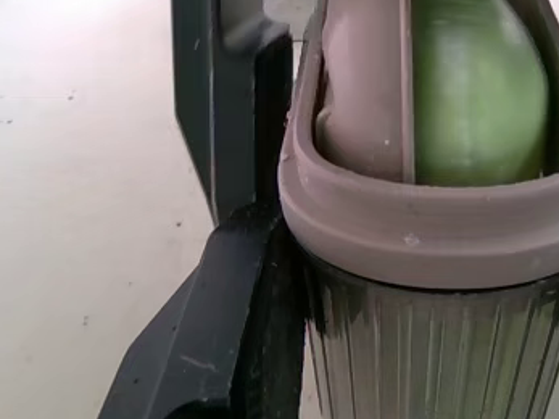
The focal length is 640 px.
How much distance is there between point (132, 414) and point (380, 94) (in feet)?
0.132

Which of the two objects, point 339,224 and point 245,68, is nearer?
point 339,224

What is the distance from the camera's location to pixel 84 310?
6.55 inches

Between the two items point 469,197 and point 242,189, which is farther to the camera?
point 242,189

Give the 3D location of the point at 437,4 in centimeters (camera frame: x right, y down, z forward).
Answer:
(2.0, -2.6, 7.6)

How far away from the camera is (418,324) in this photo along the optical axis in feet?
0.236

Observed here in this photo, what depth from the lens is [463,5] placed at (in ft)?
0.246

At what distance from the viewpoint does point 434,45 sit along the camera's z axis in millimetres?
72

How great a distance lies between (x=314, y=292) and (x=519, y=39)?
0.135 feet

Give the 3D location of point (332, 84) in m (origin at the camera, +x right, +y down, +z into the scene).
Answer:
(0.006, -0.015, 0.075)

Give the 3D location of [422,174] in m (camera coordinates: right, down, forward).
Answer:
(0.016, -0.004, 0.070)

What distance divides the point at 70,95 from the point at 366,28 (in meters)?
0.181

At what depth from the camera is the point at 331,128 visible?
7.4 centimetres

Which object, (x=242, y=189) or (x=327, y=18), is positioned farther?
(x=242, y=189)

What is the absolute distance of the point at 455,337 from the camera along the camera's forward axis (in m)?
0.073

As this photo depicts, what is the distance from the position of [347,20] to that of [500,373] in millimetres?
49

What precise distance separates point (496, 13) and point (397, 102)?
0.068 ft

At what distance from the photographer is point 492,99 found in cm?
7.2

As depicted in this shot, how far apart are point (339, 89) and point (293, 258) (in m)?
0.023

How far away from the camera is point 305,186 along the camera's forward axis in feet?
0.232

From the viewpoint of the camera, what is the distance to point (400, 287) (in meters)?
0.068
